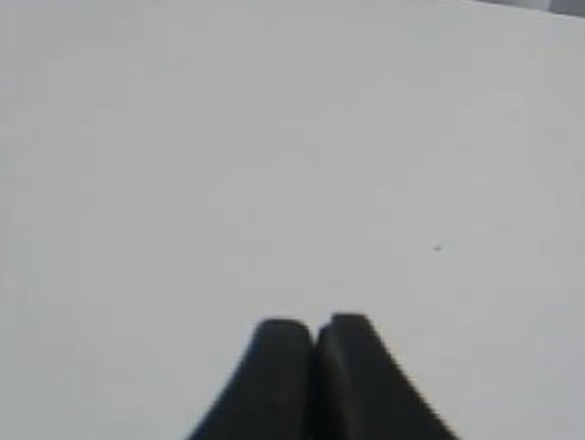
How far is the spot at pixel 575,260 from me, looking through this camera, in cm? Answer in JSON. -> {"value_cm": 43.4}
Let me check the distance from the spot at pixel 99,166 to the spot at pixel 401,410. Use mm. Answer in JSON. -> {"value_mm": 379}
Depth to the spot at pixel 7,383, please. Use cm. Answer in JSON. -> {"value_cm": 35.4}
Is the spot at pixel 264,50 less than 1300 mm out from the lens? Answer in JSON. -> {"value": true}
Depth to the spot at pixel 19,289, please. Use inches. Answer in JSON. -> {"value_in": 15.4}
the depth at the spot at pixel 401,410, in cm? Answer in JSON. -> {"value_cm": 9.4}
